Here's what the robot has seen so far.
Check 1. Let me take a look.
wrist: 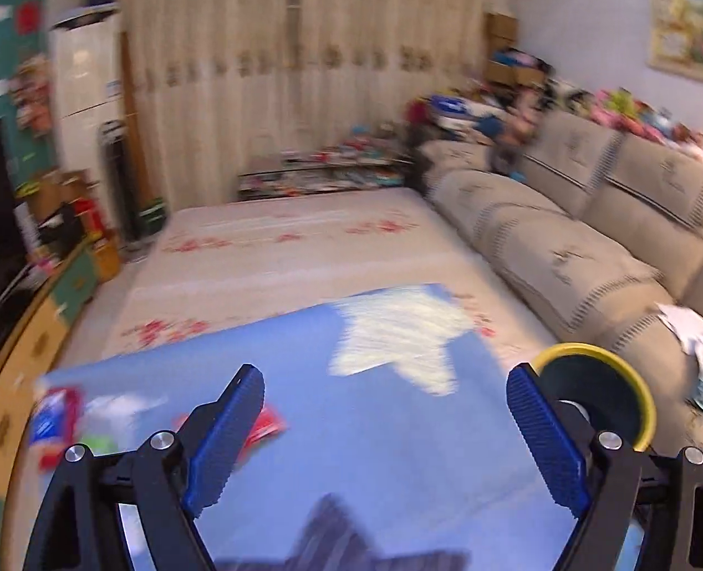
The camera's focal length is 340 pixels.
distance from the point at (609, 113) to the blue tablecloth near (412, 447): 6.6 feet
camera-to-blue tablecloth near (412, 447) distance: 1.0 feet
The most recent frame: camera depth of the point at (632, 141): 3.8 feet
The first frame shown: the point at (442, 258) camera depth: 5.3 feet
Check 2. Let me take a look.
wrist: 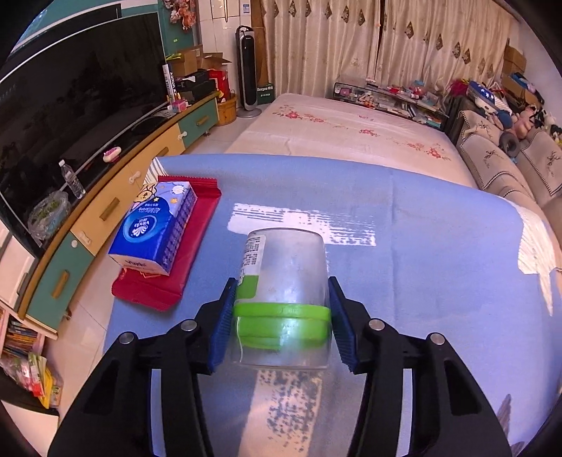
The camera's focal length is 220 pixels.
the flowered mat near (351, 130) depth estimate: 4.5 feet
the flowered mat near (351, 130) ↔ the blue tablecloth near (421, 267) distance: 4.9 feet
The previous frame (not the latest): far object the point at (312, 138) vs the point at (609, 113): the point at (312, 138)
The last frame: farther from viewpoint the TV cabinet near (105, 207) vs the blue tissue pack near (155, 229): the TV cabinet
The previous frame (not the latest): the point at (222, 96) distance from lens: 7.1 feet
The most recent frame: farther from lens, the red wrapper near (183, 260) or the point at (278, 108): the point at (278, 108)
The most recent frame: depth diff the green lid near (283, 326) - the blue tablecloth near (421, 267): -0.2 feet
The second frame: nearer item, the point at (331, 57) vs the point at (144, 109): the point at (144, 109)
